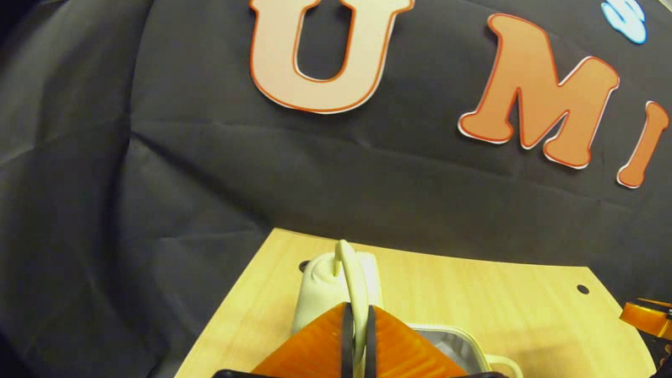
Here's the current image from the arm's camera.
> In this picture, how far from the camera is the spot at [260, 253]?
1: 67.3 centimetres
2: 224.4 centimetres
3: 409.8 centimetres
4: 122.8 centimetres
1
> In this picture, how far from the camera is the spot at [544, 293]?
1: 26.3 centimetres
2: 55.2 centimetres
2
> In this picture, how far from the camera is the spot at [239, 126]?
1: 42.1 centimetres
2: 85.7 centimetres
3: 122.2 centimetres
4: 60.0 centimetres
4
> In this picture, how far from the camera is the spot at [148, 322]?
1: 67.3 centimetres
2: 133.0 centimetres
1
